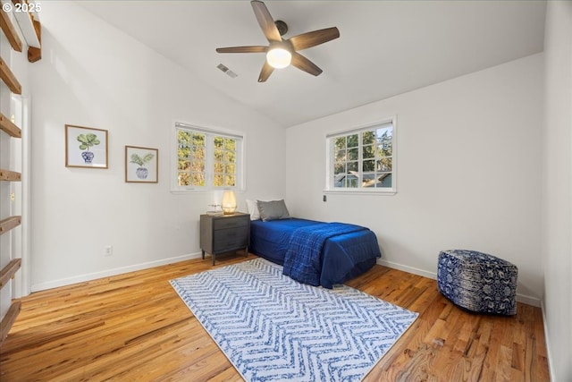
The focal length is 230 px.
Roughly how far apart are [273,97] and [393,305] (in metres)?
3.41

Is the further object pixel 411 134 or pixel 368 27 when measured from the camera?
pixel 411 134

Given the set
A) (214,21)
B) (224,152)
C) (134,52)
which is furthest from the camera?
(224,152)

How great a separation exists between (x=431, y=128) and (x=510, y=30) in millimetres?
1091

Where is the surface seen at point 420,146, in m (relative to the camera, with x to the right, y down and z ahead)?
(1.78, -0.59, 3.06)

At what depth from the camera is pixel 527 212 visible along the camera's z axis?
7.72 ft

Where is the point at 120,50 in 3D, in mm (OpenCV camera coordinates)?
(-2164, -1832, 3025)

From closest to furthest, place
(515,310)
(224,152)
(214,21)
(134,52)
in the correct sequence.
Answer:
(515,310) < (214,21) < (134,52) < (224,152)

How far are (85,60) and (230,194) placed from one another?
2.43m

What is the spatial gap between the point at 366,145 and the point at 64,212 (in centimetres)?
412

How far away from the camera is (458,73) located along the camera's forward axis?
8.87 ft

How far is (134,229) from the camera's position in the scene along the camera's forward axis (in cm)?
315

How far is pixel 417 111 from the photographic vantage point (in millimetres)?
3078

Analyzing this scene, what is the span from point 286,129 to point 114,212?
3.37 metres

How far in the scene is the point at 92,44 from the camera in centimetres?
283

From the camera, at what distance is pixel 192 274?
3066 mm

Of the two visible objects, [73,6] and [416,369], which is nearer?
[416,369]

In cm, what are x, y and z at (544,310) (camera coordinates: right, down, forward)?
(224, 103, 200)

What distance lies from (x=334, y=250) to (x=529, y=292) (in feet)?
6.38

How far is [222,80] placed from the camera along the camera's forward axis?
12.0 ft

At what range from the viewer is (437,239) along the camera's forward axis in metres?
2.91

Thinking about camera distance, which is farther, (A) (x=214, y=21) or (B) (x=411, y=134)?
(B) (x=411, y=134)

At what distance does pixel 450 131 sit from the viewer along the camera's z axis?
281 centimetres
